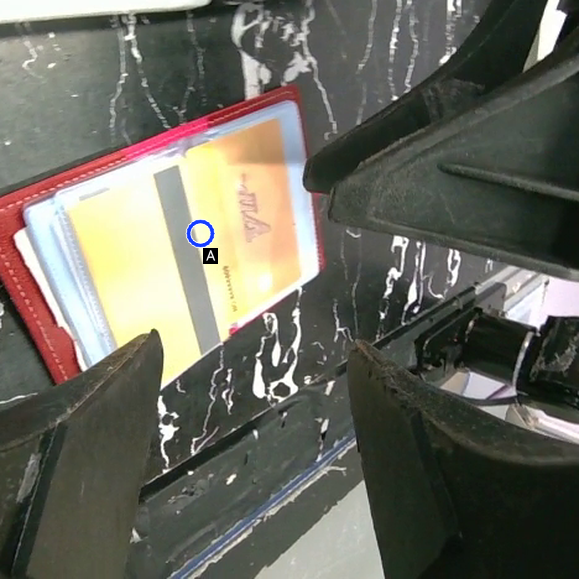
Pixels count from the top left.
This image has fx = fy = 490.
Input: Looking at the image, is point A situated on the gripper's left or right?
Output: left
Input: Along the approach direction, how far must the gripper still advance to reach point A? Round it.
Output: 7 centimetres
